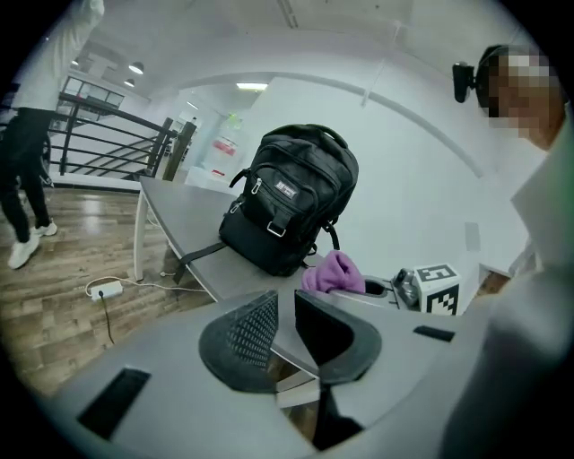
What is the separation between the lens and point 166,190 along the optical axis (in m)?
0.545

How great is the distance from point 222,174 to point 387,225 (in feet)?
4.346

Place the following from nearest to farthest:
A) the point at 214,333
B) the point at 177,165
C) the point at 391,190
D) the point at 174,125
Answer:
the point at 214,333 < the point at 391,190 < the point at 177,165 < the point at 174,125

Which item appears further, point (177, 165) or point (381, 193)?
point (177, 165)

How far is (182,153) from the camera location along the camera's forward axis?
1779mm

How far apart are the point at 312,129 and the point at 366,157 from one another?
0.767m

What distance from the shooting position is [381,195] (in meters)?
0.826

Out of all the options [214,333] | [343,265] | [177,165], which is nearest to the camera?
[214,333]

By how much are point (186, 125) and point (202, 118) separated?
7.533 ft

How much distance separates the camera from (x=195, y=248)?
35.5 cm

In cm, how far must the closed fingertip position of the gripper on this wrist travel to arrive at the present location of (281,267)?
35.2

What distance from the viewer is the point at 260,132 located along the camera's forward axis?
112.2cm

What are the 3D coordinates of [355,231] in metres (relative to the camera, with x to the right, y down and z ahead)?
(0.494, 0.048, 0.897)

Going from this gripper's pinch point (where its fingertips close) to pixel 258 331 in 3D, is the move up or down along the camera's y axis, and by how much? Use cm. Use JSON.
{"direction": "down", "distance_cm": 2.0}

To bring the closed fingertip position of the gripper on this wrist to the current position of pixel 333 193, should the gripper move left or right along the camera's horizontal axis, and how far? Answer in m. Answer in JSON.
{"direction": "right", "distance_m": 0.104}

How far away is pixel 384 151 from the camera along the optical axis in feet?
2.612

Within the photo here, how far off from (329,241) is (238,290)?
0.768 meters

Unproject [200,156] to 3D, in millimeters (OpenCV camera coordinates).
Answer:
(-2479, -2004, 3339)

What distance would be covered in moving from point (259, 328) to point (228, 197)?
44.32 inches

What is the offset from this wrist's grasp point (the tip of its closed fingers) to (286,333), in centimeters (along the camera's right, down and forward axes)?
(-0.5, 23.2, 19.0)

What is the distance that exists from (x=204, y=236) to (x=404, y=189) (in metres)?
1.206

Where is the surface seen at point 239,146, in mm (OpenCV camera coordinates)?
(-380, -642, 989)

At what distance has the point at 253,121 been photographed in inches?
45.15

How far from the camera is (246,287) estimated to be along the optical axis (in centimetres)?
36.5

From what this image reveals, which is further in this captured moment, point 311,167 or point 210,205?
point 210,205

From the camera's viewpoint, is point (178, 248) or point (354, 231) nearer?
point (178, 248)

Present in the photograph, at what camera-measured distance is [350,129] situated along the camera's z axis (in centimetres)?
86.7
